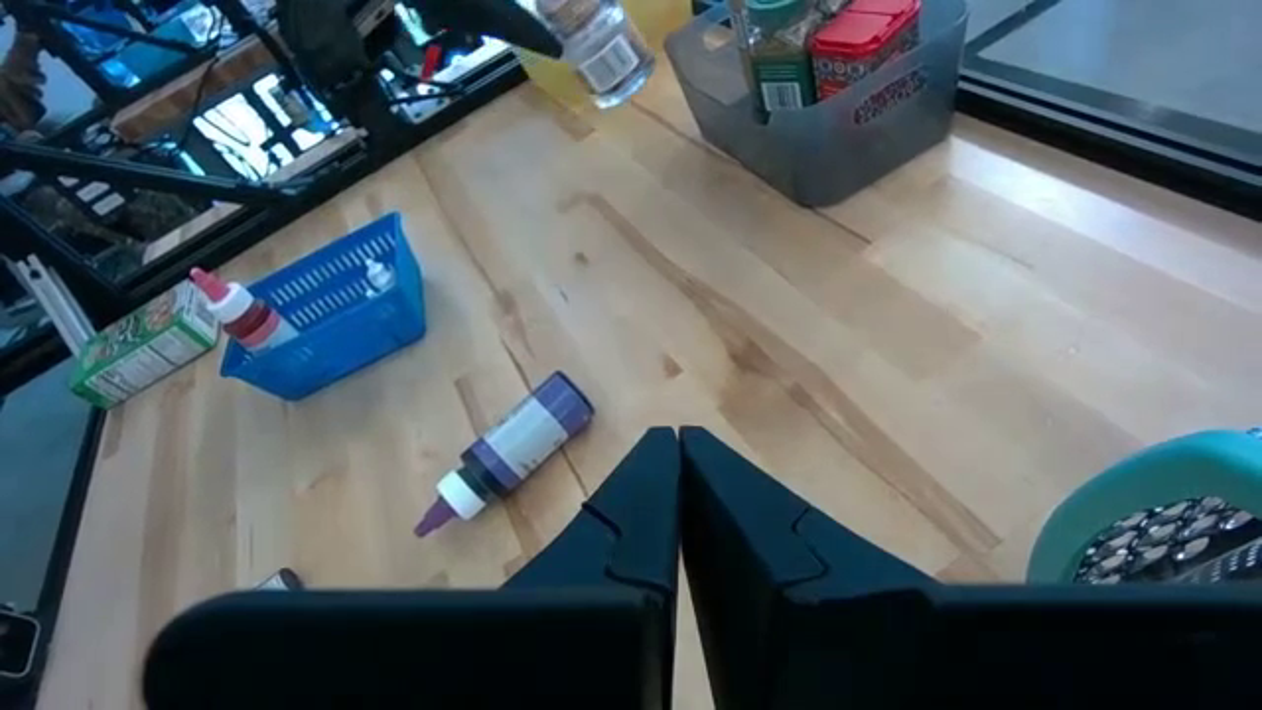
Q1. Interpolating halfway from the small jar at [606, 52] toward the tiny red-labelled bottle at [251, 322], is the new point to the left or right of where you started?
A) left B) right
A1. A) left

Q2. Poking the grey bin at [821, 150] so it moves toward the image's vertical centre line: right or left side?
A) right B) left
A2. A) right

Q3. If a plate must go to the right of both the tiny red-labelled bottle at [251, 322] and the small jar at [606, 52] in the image, which one must it go beside, the tiny red-labelled bottle at [251, 322] or the small jar at [606, 52]?
A) the tiny red-labelled bottle B) the small jar
A3. B) the small jar

